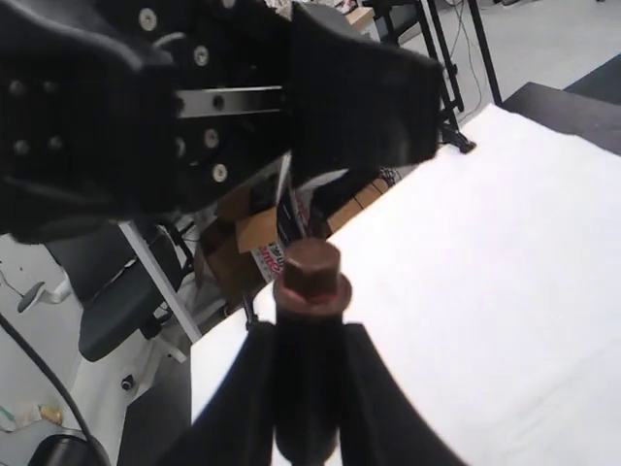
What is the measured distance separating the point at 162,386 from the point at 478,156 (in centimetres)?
47.6

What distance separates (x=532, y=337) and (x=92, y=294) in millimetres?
1394

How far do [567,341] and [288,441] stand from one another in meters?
0.32

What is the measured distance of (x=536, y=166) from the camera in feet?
1.69

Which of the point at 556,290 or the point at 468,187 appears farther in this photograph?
the point at 468,187

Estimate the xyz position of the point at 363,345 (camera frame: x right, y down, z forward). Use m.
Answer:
(0.012, 0.029, 0.103)

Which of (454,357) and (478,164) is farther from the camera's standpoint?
(478,164)

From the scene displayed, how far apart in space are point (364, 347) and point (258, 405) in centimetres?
2.8

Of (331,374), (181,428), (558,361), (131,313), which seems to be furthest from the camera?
(131,313)

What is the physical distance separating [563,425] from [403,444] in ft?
0.96

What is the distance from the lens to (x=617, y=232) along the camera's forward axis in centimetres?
39.5

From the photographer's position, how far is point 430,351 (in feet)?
1.34

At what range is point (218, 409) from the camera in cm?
8.3

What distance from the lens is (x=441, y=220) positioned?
0.53 m

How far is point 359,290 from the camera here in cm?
51.8

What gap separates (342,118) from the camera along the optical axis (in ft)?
0.51

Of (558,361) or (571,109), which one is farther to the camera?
(571,109)

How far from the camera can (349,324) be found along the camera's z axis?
4.48 inches

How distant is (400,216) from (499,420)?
0.29 m

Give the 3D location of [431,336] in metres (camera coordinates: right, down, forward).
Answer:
(0.109, 0.110, 0.419)

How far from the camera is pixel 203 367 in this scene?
0.56 metres

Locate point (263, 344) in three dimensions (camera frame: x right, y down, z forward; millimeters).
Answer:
(-10, 29, 103)

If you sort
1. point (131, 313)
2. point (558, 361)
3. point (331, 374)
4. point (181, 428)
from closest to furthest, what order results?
point (331, 374) → point (558, 361) → point (181, 428) → point (131, 313)
